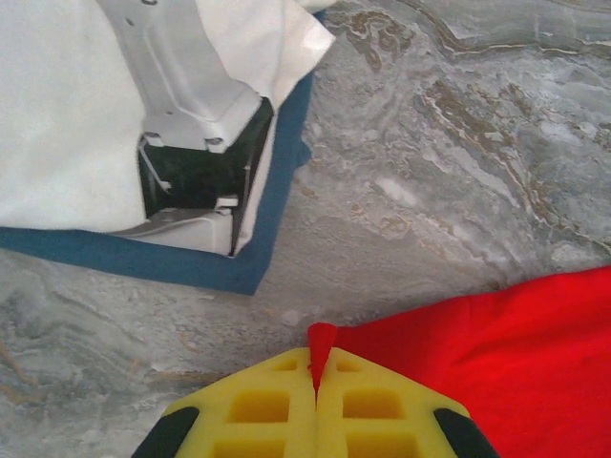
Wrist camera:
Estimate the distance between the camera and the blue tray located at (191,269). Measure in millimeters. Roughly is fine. 191 millimeters
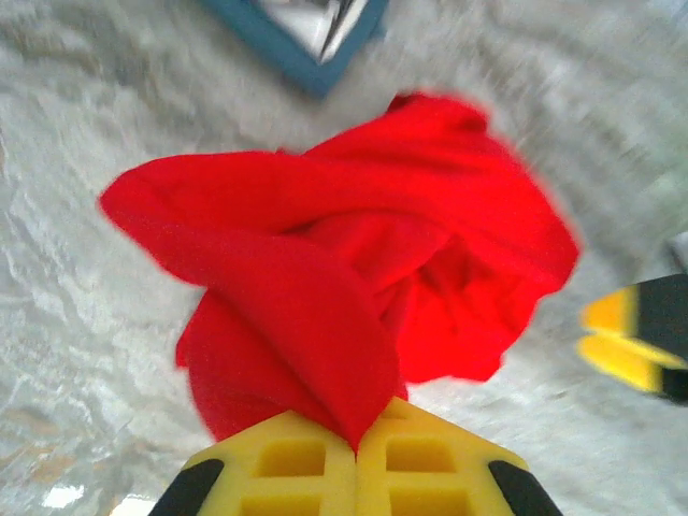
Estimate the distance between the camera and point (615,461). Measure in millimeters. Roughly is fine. 414 millimeters
